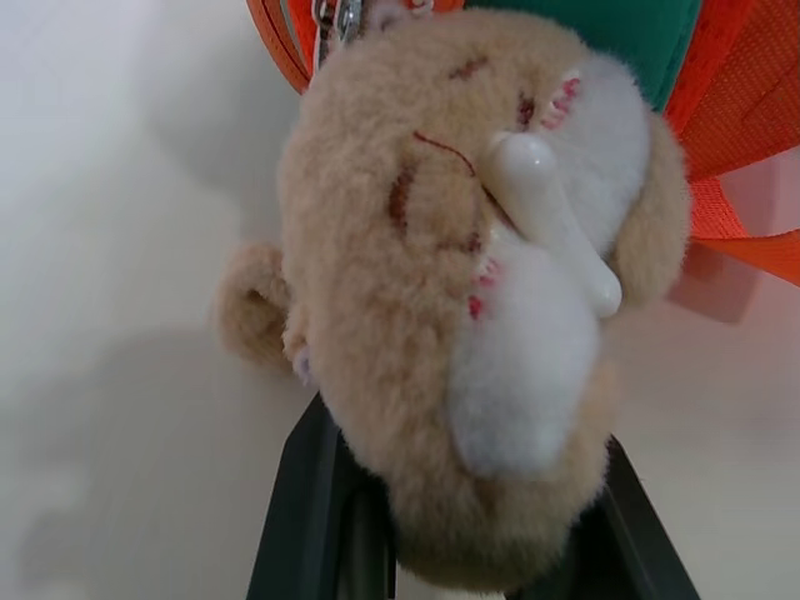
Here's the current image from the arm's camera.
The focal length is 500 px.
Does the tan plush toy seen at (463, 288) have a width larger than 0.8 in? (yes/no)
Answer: Yes
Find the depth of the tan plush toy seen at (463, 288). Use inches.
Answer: Around 2.3 in
